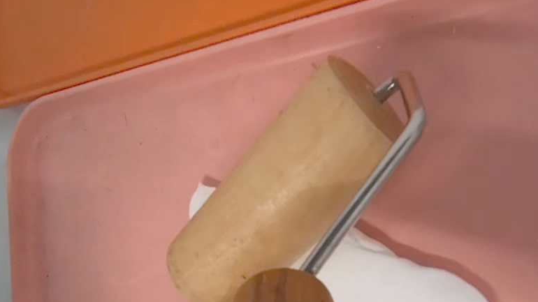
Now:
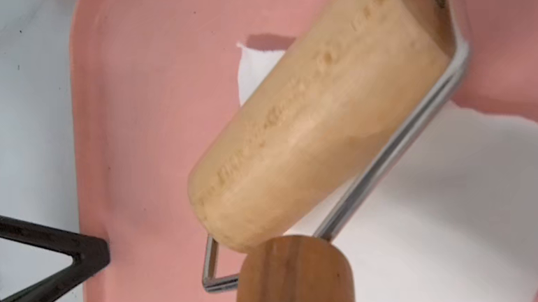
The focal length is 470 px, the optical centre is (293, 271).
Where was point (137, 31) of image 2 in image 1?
[83, 154]
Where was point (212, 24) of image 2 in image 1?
[162, 158]
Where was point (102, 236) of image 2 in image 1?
out of view
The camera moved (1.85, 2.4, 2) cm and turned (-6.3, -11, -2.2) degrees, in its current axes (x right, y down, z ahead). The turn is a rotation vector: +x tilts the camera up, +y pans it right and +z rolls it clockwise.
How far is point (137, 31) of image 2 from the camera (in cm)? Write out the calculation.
Same point in image 1: (83, 154)
Lens distortion: small, but non-square pixels can throw off triangulation
Estimated depth ≈ 23.5 cm
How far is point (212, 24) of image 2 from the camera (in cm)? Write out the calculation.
Same point in image 1: (162, 158)
Lens distortion: small, but non-square pixels can throw off triangulation
Estimated depth ≈ 20.3 cm
